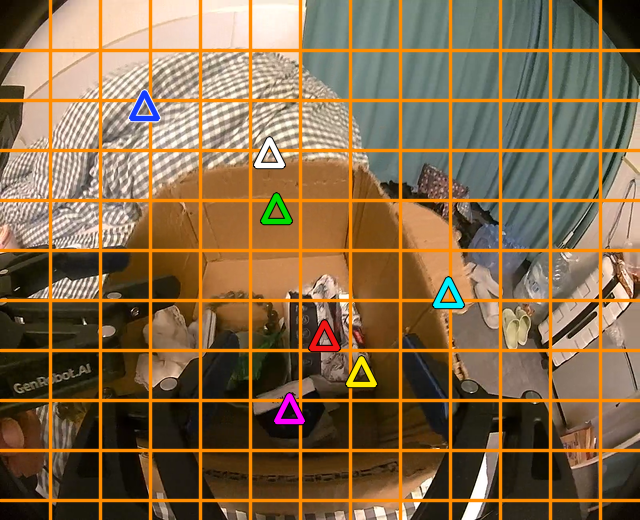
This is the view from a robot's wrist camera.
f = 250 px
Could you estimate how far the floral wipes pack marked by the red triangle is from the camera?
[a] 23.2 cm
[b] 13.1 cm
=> a
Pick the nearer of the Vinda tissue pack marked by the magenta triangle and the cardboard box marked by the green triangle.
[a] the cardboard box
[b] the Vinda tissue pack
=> b
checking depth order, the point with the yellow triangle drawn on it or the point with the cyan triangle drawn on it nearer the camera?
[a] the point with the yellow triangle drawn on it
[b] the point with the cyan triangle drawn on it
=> b
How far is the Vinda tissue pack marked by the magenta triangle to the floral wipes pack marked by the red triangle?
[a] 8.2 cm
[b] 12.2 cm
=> a
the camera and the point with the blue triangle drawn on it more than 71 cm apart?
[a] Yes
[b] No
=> b
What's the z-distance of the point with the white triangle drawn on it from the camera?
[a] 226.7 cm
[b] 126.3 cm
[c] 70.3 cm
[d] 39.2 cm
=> d
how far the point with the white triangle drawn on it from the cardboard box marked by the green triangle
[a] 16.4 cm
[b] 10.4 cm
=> a
